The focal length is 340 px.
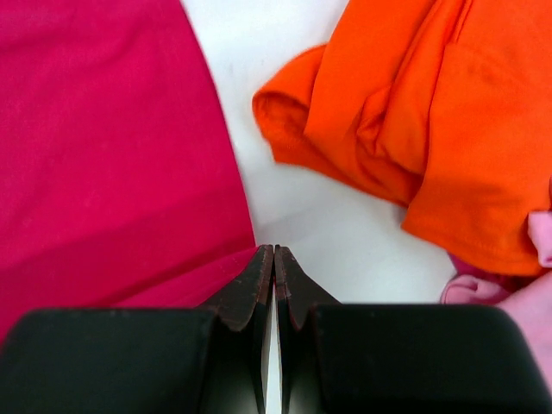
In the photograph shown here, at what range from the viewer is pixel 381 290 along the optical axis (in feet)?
0.85

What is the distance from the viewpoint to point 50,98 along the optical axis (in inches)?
8.35

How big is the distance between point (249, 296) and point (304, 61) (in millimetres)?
183

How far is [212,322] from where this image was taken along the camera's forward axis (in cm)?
3.6

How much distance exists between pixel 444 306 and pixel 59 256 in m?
0.24

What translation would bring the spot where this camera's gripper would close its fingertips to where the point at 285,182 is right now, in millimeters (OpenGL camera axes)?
(9, 37, -94)

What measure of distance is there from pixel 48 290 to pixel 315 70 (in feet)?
0.73

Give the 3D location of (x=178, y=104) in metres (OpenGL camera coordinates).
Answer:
(-0.063, 0.067, -0.226)

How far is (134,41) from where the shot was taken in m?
0.22

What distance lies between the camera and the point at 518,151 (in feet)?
0.64

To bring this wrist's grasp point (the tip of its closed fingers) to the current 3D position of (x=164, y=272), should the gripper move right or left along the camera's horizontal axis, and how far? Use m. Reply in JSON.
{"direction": "left", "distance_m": 0.073}

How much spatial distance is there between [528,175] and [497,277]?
87mm

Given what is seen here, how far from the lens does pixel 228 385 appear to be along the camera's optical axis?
4.8 centimetres

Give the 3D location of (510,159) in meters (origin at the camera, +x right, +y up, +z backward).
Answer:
(0.137, 0.027, -0.194)

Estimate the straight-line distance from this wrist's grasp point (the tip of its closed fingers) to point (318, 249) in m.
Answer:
0.11

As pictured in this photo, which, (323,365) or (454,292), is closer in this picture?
(323,365)

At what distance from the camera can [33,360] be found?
0.100 ft

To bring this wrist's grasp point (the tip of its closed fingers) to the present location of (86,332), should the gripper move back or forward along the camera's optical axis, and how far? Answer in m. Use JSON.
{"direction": "back", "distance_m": 0.117}

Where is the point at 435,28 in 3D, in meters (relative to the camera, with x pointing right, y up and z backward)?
(0.092, 0.100, -0.191)

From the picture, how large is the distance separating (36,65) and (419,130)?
0.24 meters

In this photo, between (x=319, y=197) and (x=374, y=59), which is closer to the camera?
(x=374, y=59)

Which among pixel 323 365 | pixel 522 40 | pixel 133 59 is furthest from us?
pixel 133 59

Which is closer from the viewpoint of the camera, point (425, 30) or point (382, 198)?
point (425, 30)

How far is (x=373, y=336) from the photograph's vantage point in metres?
0.03

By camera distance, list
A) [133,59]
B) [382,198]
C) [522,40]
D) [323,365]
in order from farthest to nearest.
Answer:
1. [382,198]
2. [133,59]
3. [522,40]
4. [323,365]

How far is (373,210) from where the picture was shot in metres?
0.26

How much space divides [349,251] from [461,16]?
0.16 meters
